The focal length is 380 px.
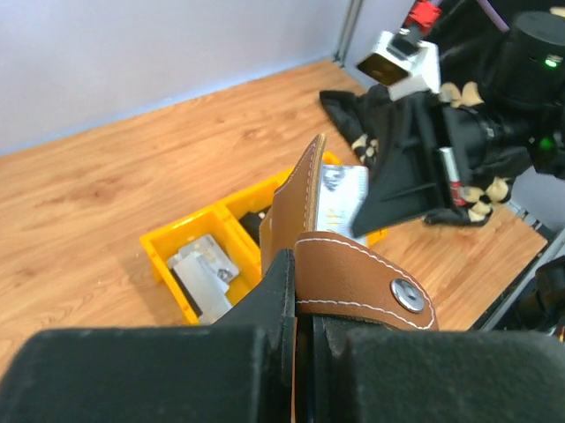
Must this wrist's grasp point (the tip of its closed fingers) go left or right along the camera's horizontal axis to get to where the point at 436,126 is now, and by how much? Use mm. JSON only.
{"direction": "right", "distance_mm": 118}

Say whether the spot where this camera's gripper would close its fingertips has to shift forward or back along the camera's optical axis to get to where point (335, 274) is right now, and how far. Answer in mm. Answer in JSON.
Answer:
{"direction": "back", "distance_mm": 58}

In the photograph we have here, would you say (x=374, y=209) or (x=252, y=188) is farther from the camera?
(x=252, y=188)

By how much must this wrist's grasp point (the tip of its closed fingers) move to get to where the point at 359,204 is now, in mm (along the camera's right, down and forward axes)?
(54, -25, 162)

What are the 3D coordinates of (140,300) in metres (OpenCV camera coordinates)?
(-0.202, 0.127, 0.559)

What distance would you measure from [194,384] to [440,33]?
28.98 inches

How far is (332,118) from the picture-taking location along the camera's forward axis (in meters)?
0.867

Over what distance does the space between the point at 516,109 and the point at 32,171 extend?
71.2cm

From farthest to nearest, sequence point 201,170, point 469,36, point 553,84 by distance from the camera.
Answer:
1. point 201,170
2. point 469,36
3. point 553,84

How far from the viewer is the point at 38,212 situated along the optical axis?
0.618 m

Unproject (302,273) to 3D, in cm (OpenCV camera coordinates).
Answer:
(0.5, 1.6, 9.6)

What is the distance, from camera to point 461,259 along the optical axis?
69.0 centimetres

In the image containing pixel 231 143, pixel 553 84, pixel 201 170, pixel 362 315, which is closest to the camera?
pixel 362 315

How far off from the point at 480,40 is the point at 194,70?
1.797 feet

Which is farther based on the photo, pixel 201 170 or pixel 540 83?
pixel 201 170

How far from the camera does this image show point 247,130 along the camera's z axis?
0.809m

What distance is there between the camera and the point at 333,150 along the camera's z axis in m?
0.815

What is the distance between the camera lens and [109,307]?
1.790 feet

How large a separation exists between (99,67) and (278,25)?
0.402 m

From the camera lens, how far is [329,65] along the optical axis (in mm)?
1016

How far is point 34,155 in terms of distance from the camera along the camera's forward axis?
2.248 ft

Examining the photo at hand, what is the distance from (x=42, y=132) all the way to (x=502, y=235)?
2.924 feet

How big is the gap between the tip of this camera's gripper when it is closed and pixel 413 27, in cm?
25.4

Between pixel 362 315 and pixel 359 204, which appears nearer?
pixel 362 315

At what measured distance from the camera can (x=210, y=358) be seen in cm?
3.3

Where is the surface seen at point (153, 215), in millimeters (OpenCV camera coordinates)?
(-213, 7, 647)

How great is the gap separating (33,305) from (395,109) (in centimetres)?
52.6
